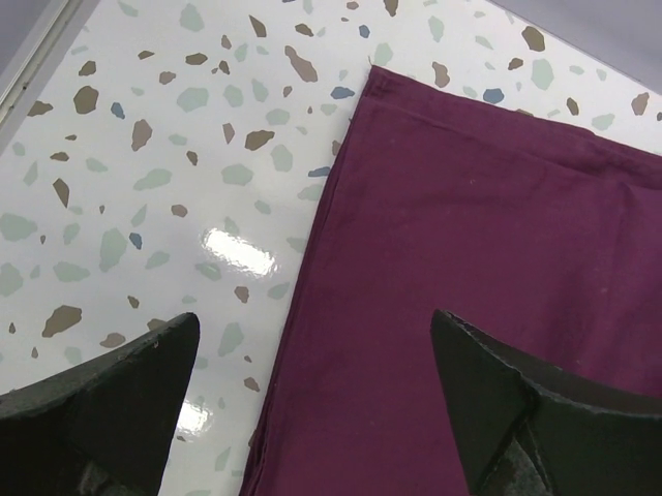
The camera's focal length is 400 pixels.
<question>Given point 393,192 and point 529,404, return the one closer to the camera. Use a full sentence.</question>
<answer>For point 393,192 versus point 529,404, closer to the camera is point 529,404.</answer>
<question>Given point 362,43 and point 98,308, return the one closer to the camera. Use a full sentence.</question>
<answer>For point 362,43 versus point 98,308, closer to the camera is point 98,308.</answer>
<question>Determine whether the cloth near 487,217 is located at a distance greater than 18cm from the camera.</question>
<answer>yep</answer>
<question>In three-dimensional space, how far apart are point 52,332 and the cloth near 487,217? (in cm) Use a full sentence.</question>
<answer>The cloth near 487,217 lies at a distance from point 52,332 of about 28.4cm.</answer>
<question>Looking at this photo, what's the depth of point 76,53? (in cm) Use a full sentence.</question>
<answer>As far as I can tell, point 76,53 is 25.7cm from the camera.</answer>
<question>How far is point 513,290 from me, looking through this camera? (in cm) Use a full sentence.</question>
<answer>Relative to the camera, point 513,290 sits at a depth of 27.0cm.</answer>
